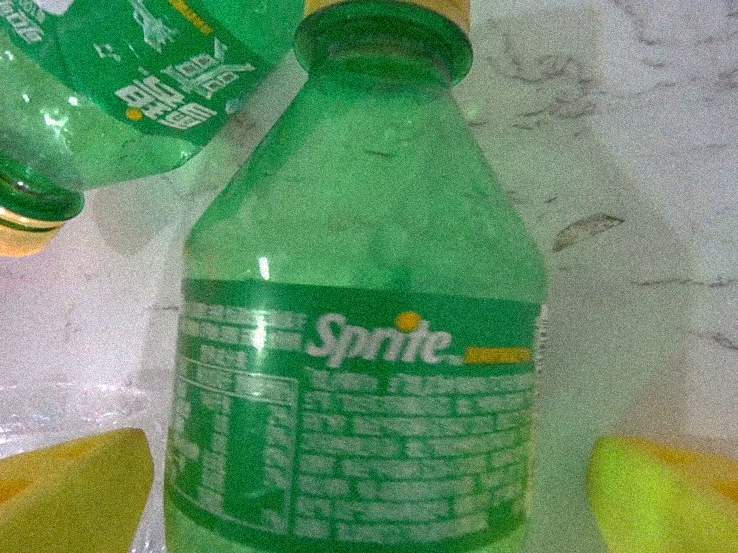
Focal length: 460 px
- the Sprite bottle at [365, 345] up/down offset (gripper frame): Up by 4.0 cm.
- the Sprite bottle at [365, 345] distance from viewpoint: 5.8 cm.
